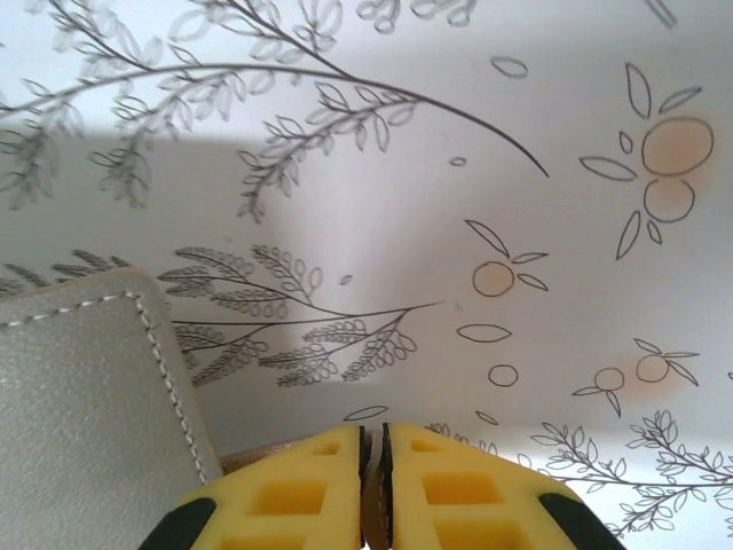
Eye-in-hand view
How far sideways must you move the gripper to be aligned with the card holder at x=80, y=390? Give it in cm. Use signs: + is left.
4.6
